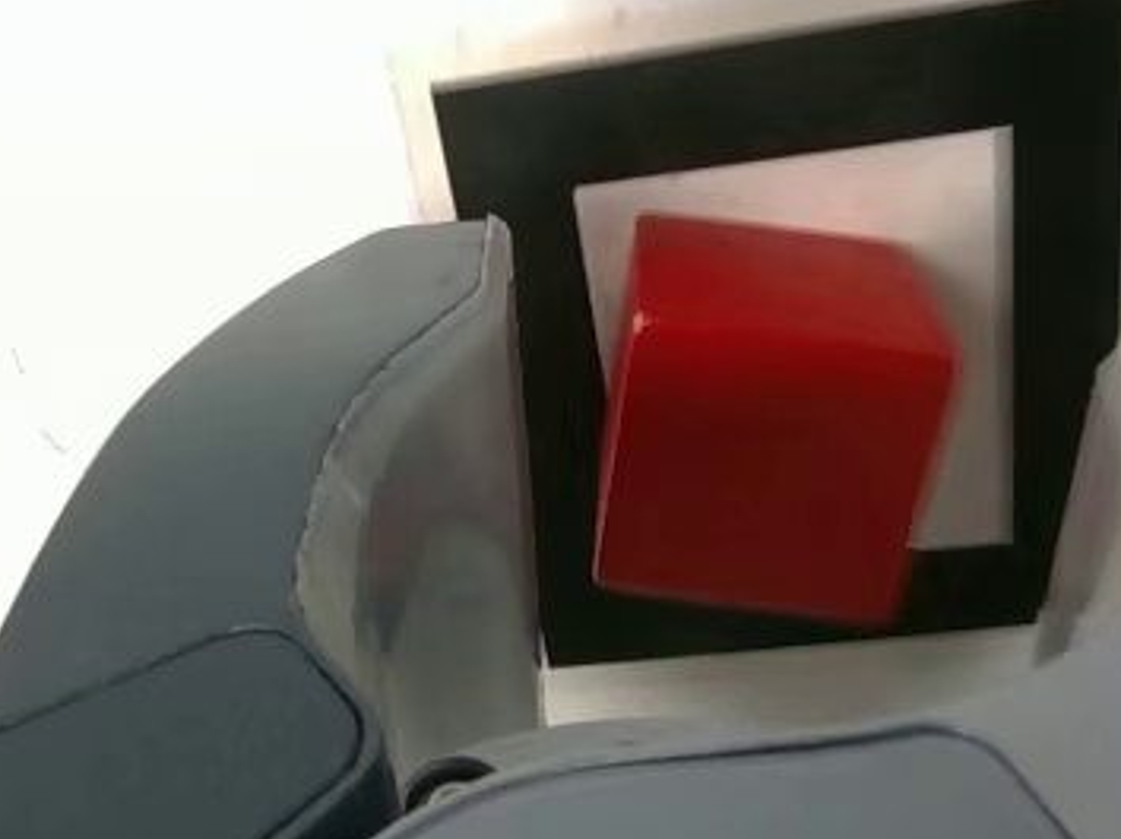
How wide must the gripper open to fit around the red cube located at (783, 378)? 4.1 cm
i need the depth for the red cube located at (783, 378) 15.3 cm
